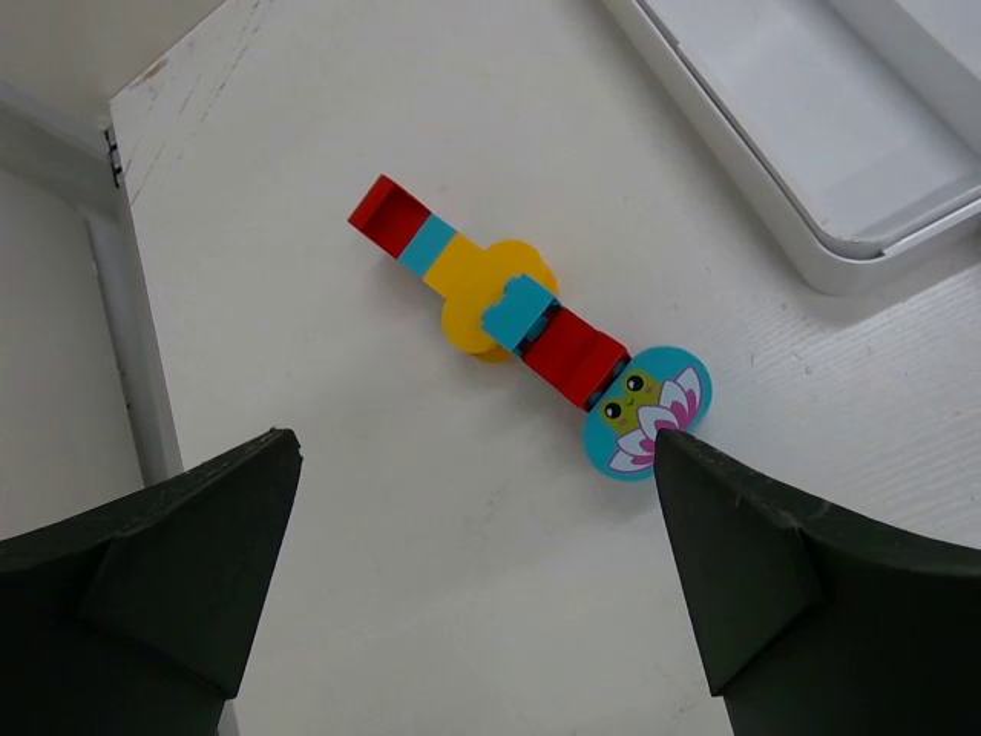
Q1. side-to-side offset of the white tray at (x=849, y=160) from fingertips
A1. 173 mm right

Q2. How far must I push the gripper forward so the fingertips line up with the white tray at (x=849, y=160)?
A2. ~172 mm

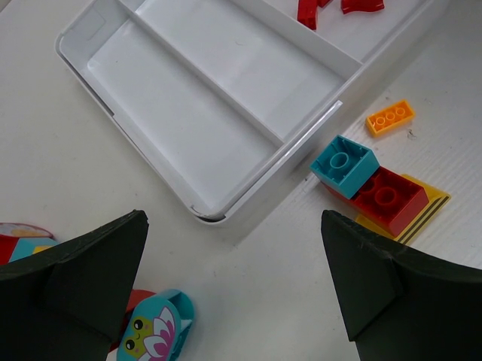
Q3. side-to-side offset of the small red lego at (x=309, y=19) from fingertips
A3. 63 mm right

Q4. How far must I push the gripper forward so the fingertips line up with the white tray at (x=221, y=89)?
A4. ~148 mm

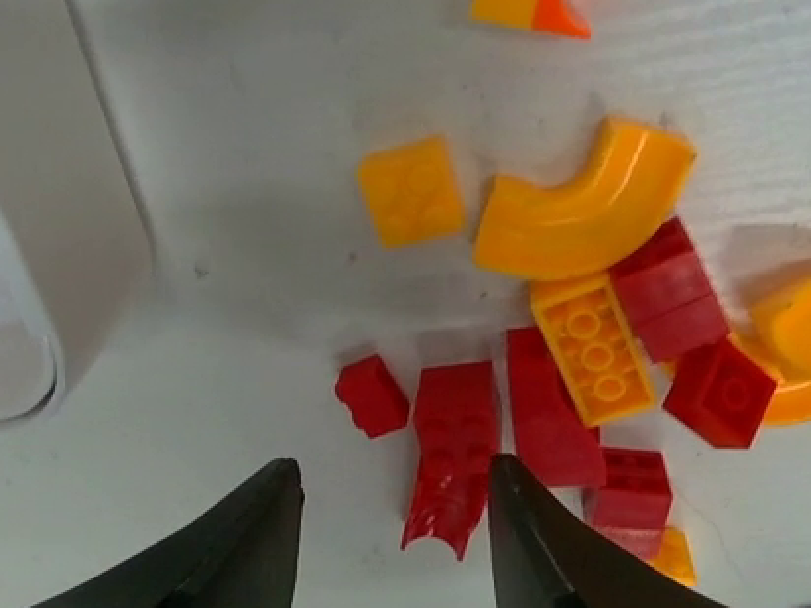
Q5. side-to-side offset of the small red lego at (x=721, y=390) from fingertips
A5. 63 mm right

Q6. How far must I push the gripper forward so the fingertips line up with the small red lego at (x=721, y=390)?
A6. ~12 mm

